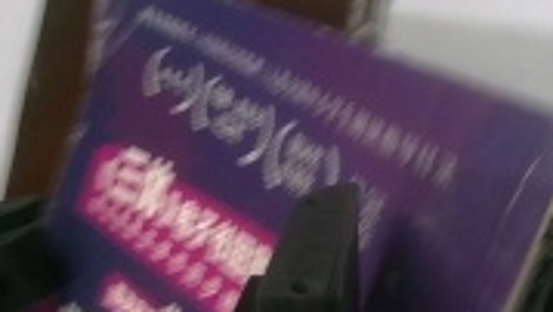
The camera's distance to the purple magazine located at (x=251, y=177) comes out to 15.7 cm.
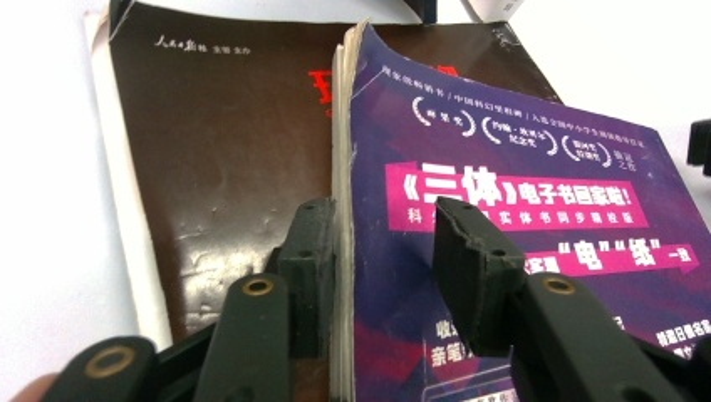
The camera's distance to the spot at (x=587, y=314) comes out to 5.7 cm.
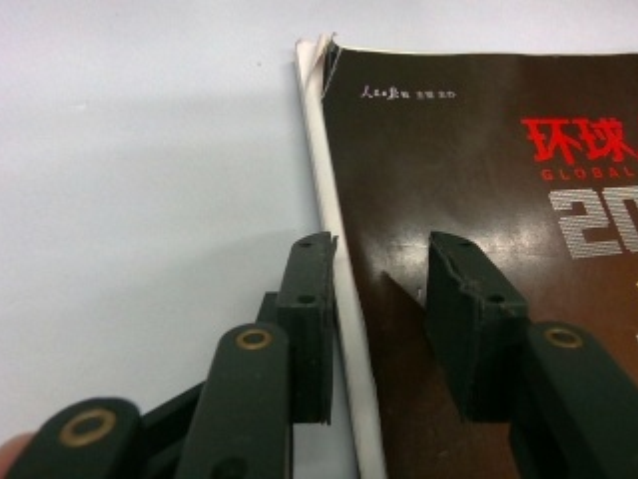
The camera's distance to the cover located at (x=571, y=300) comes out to 10.1 cm.
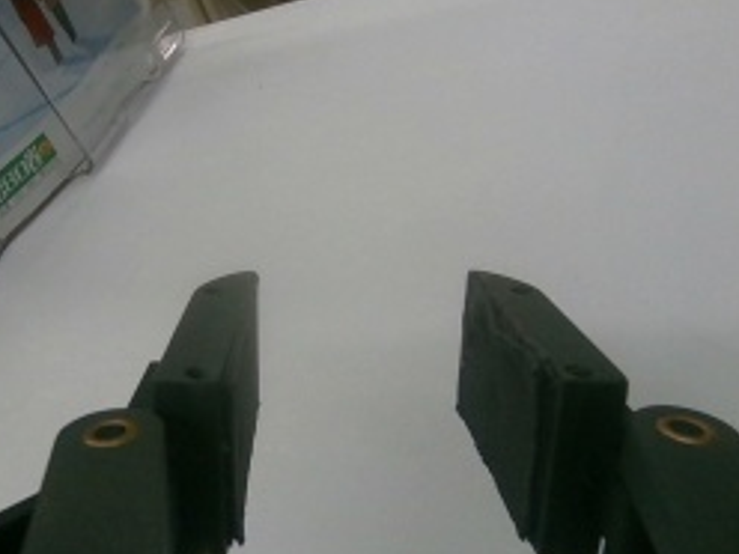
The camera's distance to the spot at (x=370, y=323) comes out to 20.5 cm.
